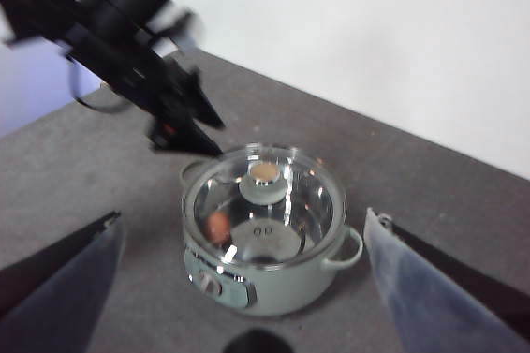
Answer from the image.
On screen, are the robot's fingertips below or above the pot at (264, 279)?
above

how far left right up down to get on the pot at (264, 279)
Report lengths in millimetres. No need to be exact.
16 millimeters to the right, 286 millimeters down

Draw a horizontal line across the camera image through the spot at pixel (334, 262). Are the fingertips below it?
no

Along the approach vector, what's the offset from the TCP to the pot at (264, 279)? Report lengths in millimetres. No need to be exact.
321 millimeters

